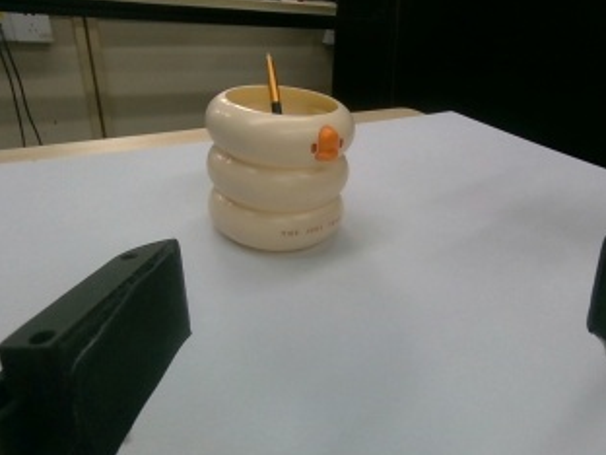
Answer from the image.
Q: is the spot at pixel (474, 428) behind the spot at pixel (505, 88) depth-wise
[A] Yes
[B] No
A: B
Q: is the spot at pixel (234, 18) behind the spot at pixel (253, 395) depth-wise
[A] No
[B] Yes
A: B
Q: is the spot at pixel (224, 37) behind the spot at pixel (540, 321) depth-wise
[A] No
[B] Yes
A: B
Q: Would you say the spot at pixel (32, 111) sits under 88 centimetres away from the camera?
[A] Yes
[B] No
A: B
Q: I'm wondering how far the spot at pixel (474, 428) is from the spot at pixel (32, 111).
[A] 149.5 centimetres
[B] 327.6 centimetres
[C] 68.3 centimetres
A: A
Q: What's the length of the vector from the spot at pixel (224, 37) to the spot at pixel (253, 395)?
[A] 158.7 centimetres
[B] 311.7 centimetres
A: A
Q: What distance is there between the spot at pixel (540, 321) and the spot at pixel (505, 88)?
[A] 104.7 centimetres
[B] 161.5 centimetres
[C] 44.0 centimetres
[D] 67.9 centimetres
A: A
